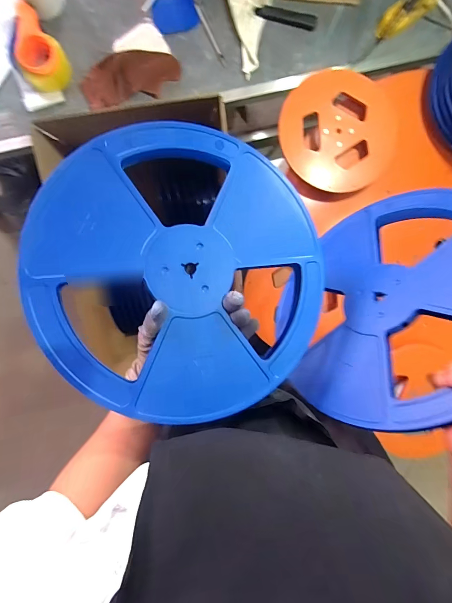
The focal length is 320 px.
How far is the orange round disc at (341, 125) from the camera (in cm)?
74.2
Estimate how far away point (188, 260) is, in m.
0.345
